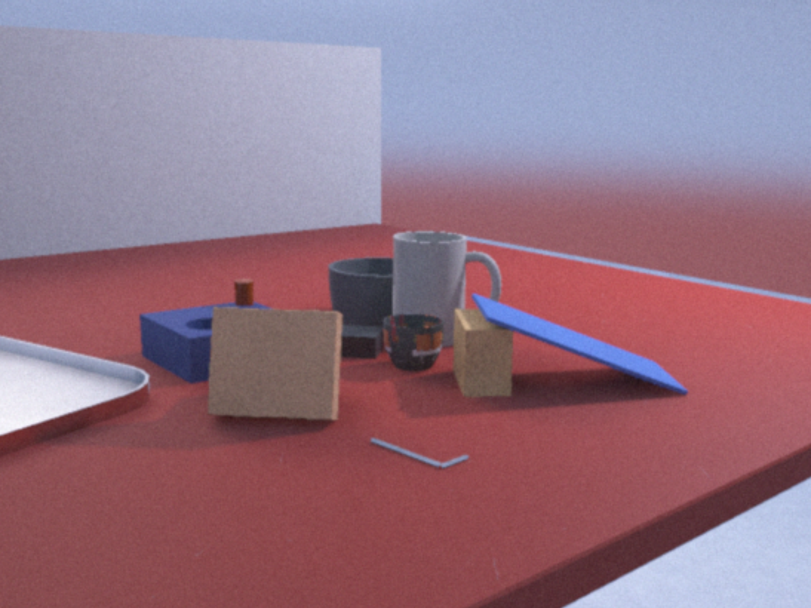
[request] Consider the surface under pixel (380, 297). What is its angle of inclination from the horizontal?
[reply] roughly 86 deg
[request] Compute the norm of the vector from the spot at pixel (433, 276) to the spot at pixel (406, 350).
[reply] roughly 10.9 cm
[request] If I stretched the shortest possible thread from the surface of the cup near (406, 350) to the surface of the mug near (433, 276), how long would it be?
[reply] roughly 4.1 cm
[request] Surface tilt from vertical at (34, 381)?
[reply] roughly 90 deg
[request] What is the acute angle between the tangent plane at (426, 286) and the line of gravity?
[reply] roughly 0 deg
